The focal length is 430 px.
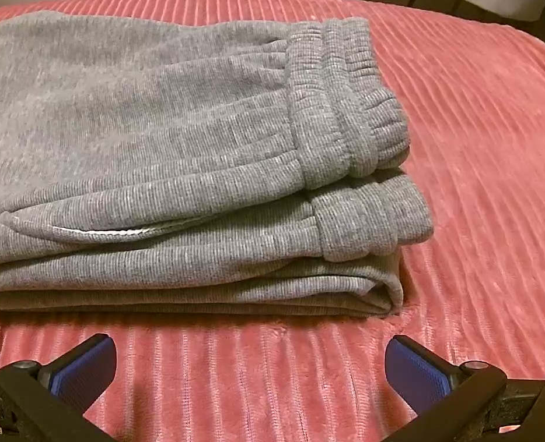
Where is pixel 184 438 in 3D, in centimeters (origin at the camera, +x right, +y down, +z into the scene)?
(-3.5, 8.9, 16.1)

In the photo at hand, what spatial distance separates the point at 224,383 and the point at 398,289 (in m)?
0.090

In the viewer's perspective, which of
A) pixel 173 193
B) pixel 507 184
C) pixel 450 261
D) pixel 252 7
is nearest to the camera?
pixel 173 193

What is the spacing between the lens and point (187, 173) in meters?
0.180

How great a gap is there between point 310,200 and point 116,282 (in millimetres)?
88

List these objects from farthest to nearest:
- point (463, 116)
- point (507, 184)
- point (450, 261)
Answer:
point (463, 116) > point (507, 184) > point (450, 261)

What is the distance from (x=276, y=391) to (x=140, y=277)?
7.5 cm

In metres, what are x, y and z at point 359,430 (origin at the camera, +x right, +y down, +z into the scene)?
(0.038, 0.088, 0.168)

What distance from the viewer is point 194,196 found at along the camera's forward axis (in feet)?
0.562

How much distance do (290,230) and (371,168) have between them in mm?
43

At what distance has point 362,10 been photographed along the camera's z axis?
548mm

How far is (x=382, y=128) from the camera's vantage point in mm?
180

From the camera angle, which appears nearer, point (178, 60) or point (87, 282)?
point (87, 282)

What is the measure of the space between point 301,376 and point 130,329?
0.270 feet

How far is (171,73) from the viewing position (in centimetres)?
24.4

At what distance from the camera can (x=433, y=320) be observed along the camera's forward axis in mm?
213

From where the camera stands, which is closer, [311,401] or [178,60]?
[311,401]

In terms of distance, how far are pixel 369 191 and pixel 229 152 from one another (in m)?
0.062

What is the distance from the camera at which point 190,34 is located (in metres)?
0.282

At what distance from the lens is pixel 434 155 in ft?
1.059

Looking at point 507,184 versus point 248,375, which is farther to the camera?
point 507,184

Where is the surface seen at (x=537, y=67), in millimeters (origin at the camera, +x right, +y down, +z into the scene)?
(363, -212, 495)

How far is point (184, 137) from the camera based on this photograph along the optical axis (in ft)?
0.659
